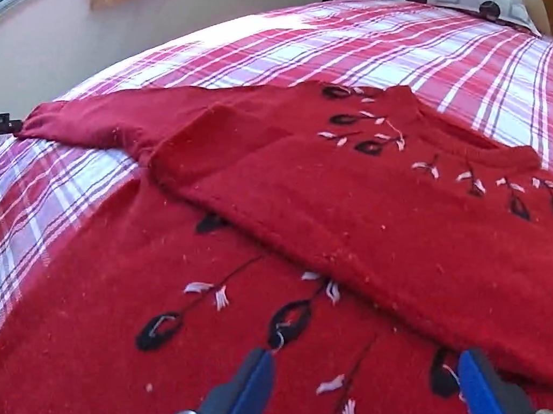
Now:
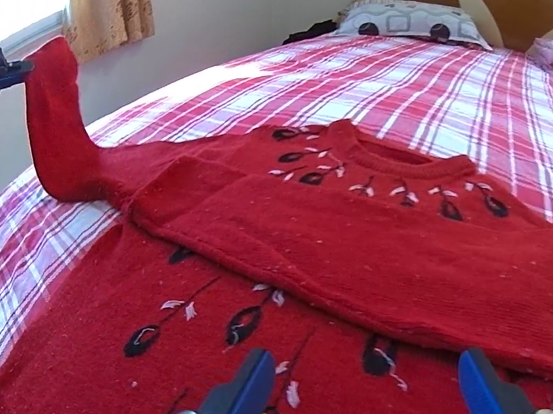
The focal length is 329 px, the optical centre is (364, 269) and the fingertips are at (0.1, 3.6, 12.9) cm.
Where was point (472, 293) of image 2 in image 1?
[547, 312]
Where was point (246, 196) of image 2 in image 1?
[293, 159]
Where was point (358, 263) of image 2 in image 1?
[426, 259]
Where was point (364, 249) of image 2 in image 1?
[433, 244]
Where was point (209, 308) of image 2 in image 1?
[245, 296]
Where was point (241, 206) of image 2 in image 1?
[287, 171]
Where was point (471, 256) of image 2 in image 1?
[544, 267]
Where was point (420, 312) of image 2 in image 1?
[494, 328]
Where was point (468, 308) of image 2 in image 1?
[543, 330]
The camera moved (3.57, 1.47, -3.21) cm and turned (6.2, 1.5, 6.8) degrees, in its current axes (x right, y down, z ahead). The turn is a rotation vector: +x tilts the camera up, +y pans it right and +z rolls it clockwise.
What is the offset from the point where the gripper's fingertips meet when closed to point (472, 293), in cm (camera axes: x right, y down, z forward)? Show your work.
Same point in image 1: (547, 312)
Lens distortion: too large to triangulate
Depth by eye: about 19.0 cm
Right of the camera: about 6.5 cm
Down from the camera: about 1.4 cm
From the fingertips = (right, down, depth) - fingertips = (6.5, 1.4, 19.0) - (0.1, 3.6, 12.9) = (6.4, -2.2, 6.1) cm
Between the fingers? no
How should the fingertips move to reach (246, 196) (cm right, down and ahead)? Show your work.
Same point in image 1: (293, 159)
Lens distortion: too large to triangulate
Depth by eye: about 26.0 cm
Right of the camera: about -10.0 cm
Down from the camera: about -6.2 cm
From the fingertips = (right, down, depth) - fingertips = (-10.0, -6.2, 26.0) - (0.1, 3.6, 12.9) = (-10.1, -9.8, 13.1) cm
Between the fingers? no
